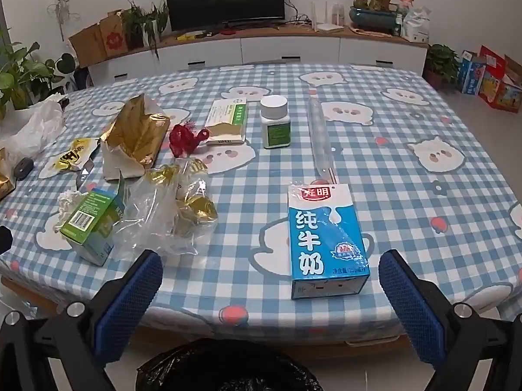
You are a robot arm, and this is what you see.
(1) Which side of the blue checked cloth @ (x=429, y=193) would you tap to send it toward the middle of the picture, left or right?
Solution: right
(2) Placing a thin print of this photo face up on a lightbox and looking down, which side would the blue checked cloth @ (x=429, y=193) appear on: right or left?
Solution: right
